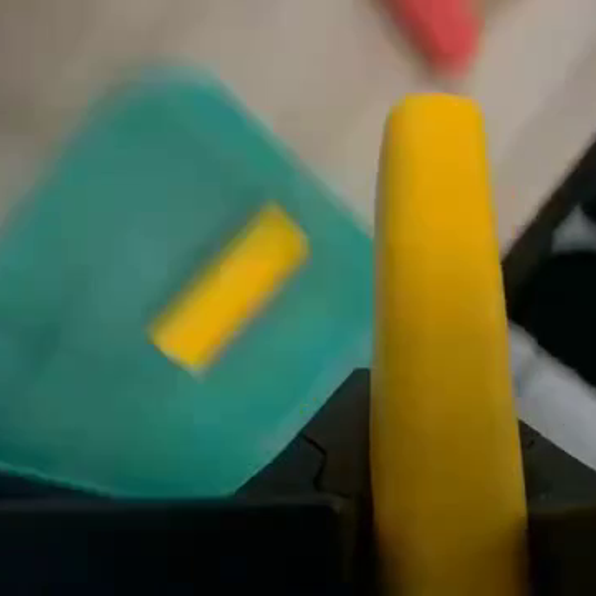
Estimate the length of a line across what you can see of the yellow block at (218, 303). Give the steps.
Actual span ≈ 7.9 cm
Edge pixels: (168, 356), (295, 224)
Span in pixels = sqrt((295 - 168)^2 + (356 - 224)^2) = 183 px
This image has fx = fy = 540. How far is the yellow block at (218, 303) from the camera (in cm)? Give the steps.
Distance = focal length * actual span / span in pixels = 540 * 7.9 / 183 = 23.3 cm
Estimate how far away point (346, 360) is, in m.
0.30
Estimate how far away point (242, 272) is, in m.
0.23
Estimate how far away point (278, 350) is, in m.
0.27
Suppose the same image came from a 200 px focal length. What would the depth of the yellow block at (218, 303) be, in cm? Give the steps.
Distance = focal length * actual span / span in pixels = 200 * 7.9 / 183 = 8.6 cm
